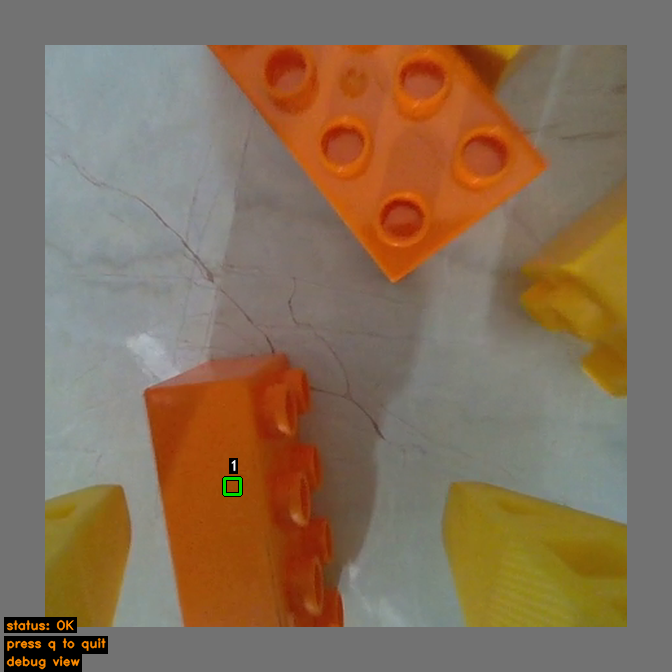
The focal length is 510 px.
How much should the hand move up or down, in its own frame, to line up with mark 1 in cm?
1.0 cm up
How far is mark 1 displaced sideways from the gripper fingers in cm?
0.9 cm to the left
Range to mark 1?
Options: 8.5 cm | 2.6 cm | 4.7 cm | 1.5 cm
8.5 cm
